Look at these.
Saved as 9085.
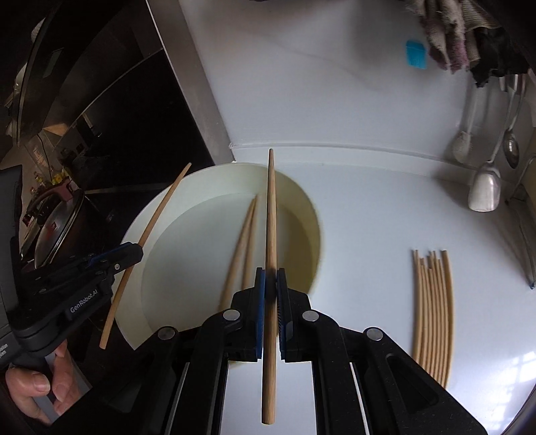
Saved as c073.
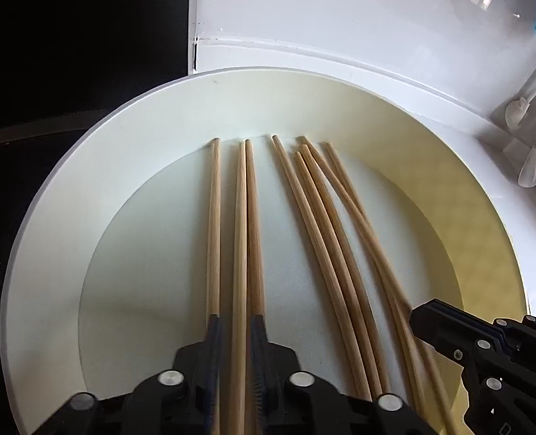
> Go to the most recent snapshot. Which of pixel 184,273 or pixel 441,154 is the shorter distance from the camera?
Pixel 184,273.
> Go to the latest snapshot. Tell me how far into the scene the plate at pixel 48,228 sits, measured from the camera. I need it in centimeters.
Approximately 10.0 centimetres.
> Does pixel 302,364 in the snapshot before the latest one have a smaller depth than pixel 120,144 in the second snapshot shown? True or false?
False.
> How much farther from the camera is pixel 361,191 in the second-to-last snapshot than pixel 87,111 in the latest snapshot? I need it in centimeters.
11.5 centimetres.
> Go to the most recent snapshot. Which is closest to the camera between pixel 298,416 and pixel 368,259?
Pixel 298,416.
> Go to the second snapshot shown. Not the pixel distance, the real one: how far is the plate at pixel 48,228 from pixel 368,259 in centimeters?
Approximately 18.0 centimetres.
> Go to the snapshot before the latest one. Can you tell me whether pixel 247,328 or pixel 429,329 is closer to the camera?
Pixel 247,328.
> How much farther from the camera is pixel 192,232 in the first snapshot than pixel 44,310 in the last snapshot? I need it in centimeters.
21.7 centimetres.
